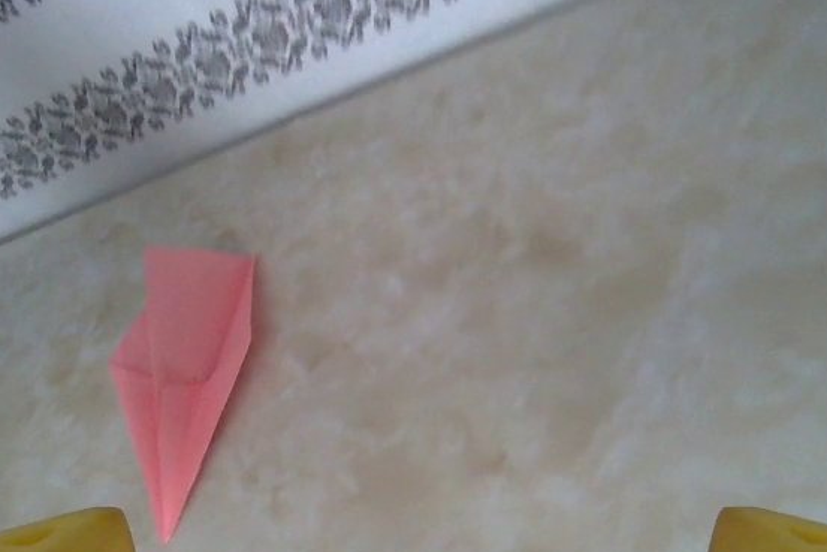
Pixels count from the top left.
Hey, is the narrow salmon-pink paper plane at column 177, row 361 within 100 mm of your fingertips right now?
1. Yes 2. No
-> 2
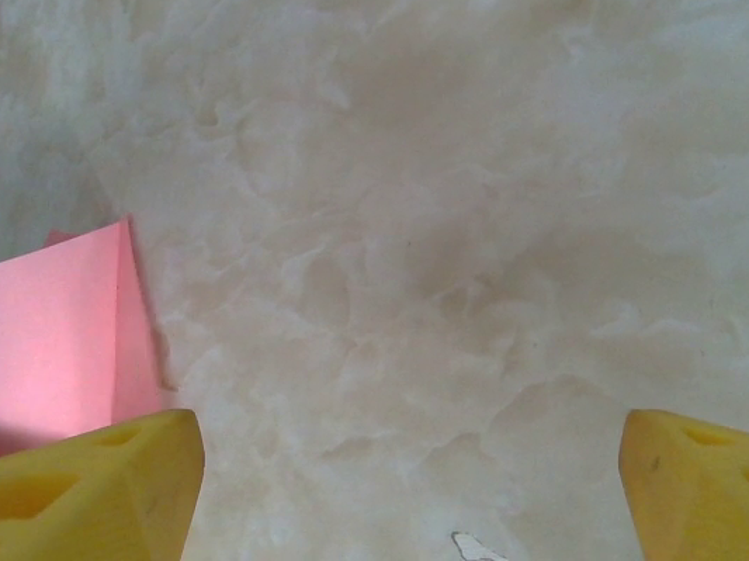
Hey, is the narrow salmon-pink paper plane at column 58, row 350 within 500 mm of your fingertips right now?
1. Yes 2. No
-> 1
